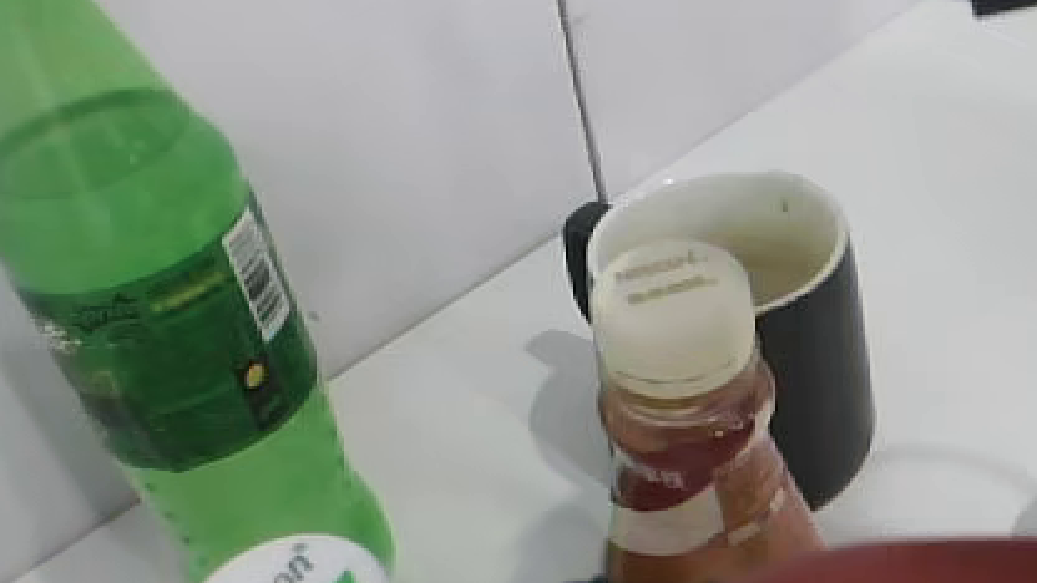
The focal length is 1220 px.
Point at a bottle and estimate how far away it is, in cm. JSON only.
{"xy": [120, 218], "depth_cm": 27.9}
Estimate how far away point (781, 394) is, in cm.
36.3
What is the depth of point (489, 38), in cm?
47.3
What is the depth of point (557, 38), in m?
0.50
